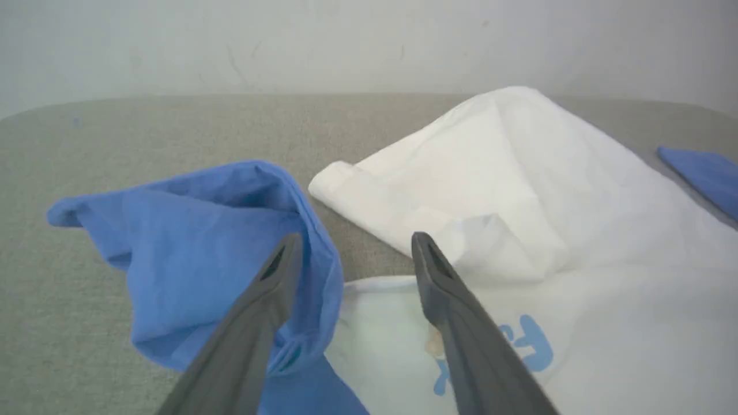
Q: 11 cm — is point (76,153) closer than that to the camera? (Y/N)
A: N.
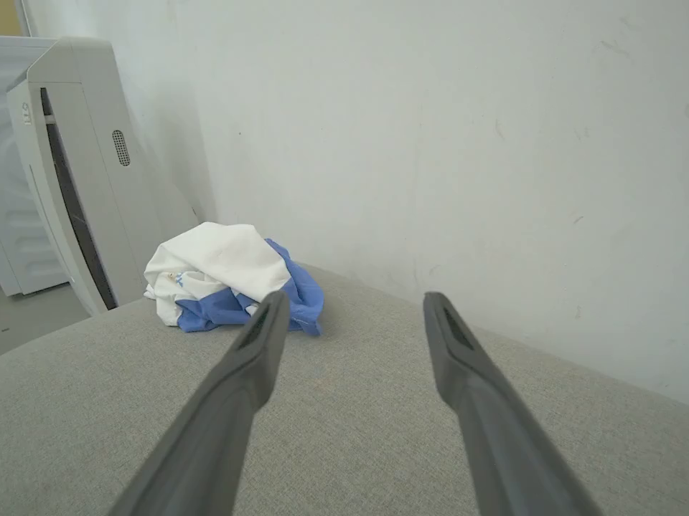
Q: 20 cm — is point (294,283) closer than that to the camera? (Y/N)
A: N.
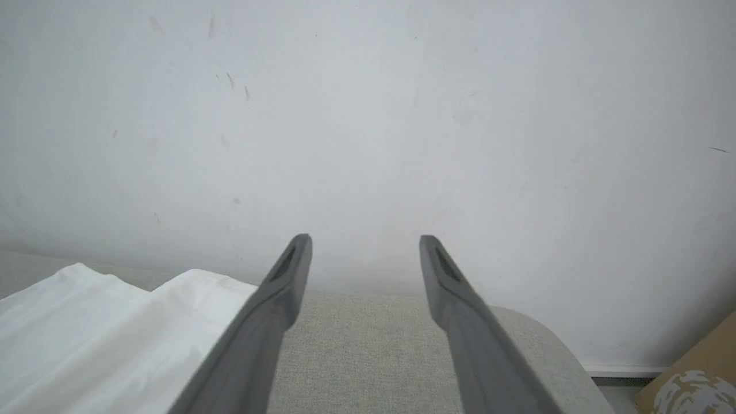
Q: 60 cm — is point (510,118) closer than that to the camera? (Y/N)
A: Y.
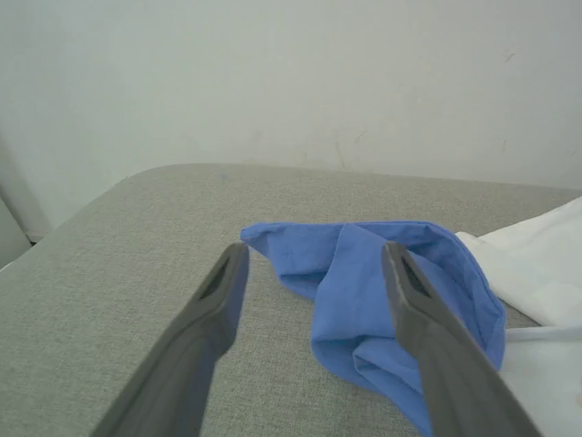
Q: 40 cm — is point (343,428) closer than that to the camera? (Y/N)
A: Y.
